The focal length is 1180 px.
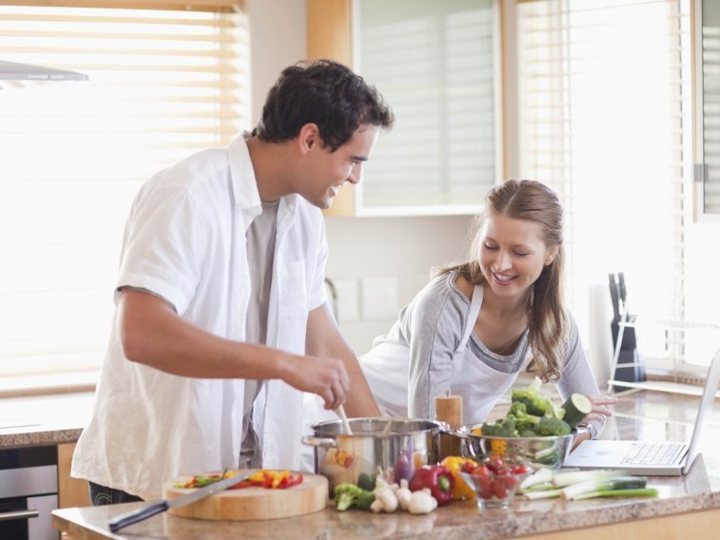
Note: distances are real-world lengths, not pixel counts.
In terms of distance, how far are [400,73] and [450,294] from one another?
1282mm

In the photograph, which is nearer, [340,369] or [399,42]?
[340,369]

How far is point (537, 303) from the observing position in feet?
8.66

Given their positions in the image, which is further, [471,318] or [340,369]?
[471,318]

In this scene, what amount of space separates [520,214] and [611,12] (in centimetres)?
143

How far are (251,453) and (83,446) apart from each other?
0.32 m

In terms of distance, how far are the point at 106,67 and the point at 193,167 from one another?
1688 mm

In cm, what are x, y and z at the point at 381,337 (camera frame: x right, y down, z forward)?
(6, 17, 303)

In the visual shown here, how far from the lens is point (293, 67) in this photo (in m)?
2.12

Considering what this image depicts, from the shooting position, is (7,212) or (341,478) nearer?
(341,478)

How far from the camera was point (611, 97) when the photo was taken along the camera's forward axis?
377cm

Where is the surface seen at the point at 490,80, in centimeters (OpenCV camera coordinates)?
(43, -62, 387)

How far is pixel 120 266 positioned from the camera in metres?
2.03

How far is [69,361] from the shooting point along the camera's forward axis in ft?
11.8

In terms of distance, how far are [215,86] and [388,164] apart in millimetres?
603

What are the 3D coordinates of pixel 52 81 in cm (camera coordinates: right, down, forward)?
(-73, -45, 282)

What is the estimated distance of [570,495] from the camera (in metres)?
1.92

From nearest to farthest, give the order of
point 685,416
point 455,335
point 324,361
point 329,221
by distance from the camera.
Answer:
point 324,361
point 455,335
point 685,416
point 329,221

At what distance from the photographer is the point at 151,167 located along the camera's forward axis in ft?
12.1

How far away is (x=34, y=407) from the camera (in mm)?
3259

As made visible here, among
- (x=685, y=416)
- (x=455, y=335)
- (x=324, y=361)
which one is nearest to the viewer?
(x=324, y=361)

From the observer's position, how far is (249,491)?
5.97 feet

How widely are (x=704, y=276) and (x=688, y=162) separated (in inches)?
13.8
